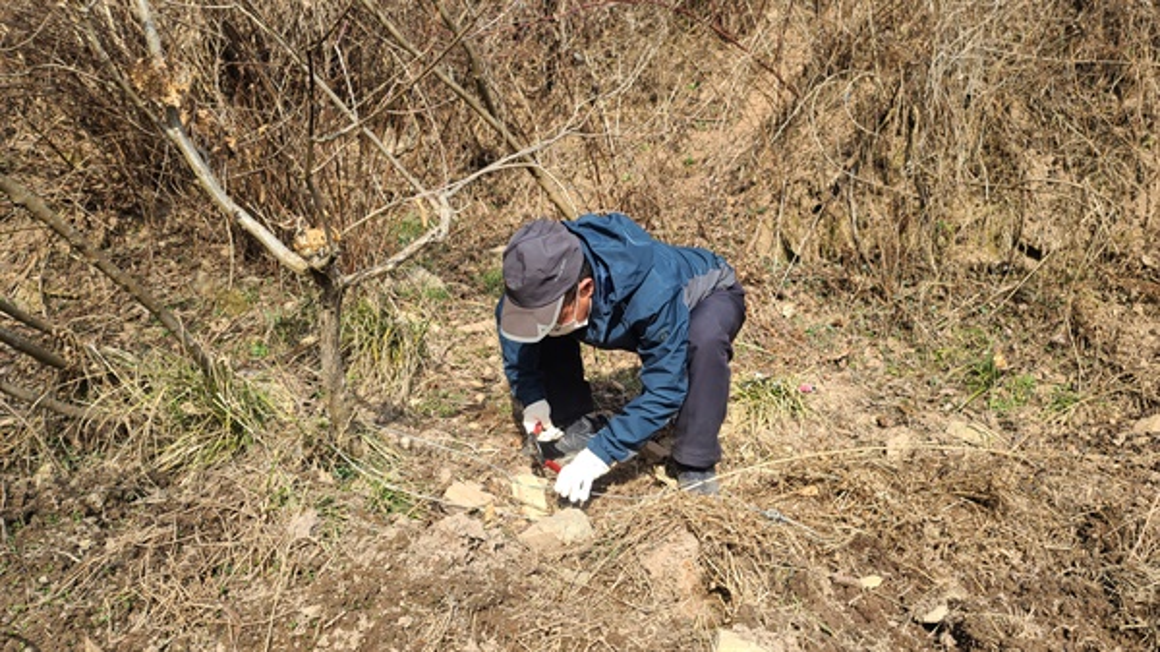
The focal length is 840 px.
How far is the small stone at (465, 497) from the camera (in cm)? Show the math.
Opposite edges: (445, 489), (493, 501)
Real size: about 16.5 cm
Size in pixels = sqrt((493 - 445)^2 + (501 - 489)^2) = 49 px
Depth = focal length * real size / size in pixels = 840 * 16.5 / 49 = 282.9 cm
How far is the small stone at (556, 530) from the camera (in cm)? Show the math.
Opposite edges: (521, 543), (590, 520)
Real size: about 22.7 cm
Size in pixels = sqrt((590 - 521)^2 + (543 - 520)^2) = 73 px
Depth = focal length * real size / size in pixels = 840 * 22.7 / 73 = 261.2 cm
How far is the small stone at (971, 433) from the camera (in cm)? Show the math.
Opposite edges: (946, 426), (991, 441)
Real size: about 18.5 cm
Size in pixels = sqrt((991 - 946)^2 + (441 - 426)^2) = 47 px
Depth = focal length * real size / size in pixels = 840 * 18.5 / 47 = 330.6 cm
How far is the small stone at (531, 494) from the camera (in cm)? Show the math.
Opposite edges: (512, 476), (548, 513)
Real size: about 17.2 cm
Size in pixels = sqrt((548 - 512)^2 + (513 - 476)^2) = 52 px
Depth = focal length * real size / size in pixels = 840 * 17.2 / 52 = 277.8 cm
